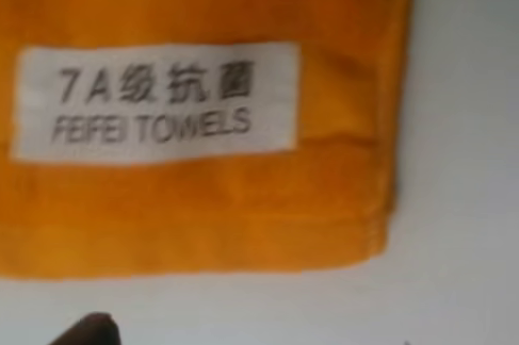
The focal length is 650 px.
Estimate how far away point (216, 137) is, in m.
0.189
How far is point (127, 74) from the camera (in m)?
0.188
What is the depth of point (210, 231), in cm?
19.3
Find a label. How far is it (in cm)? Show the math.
Pixel: (158, 103)
Edges: (15, 107), (296, 100)
Size in the image = sqrt((296 - 15)**2 + (107 - 100)**2) = 281 px
Actual size ~ 8.2 cm
Distance = focal length * actual size / size in the image = 650 * 8.2 / 281 = 19.0 cm
